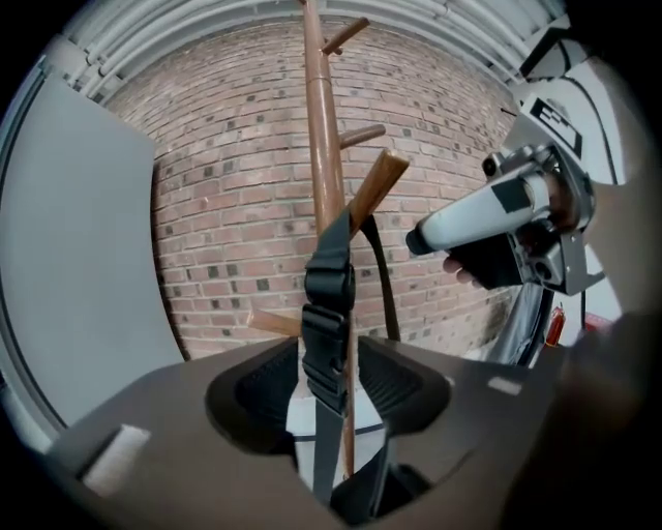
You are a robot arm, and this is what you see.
peg pixel = (377,177)
pixel of the pole = (324,124)
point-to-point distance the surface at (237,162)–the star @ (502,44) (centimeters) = Not found
